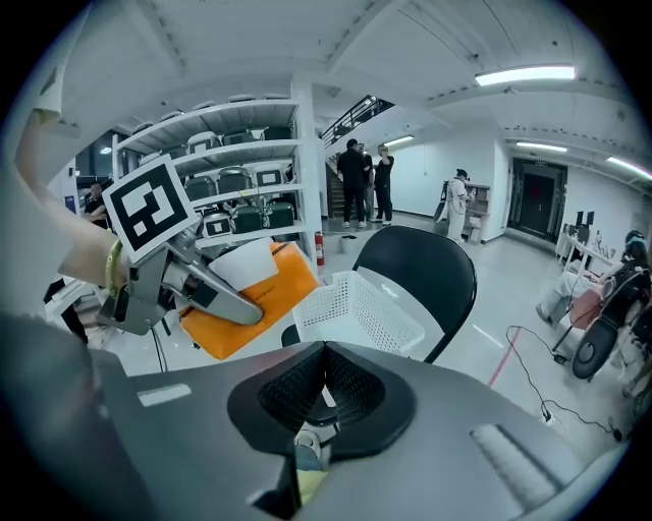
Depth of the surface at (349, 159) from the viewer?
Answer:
235 cm
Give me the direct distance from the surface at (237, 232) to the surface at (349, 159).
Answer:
221 cm
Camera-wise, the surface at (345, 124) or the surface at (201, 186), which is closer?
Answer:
the surface at (201, 186)
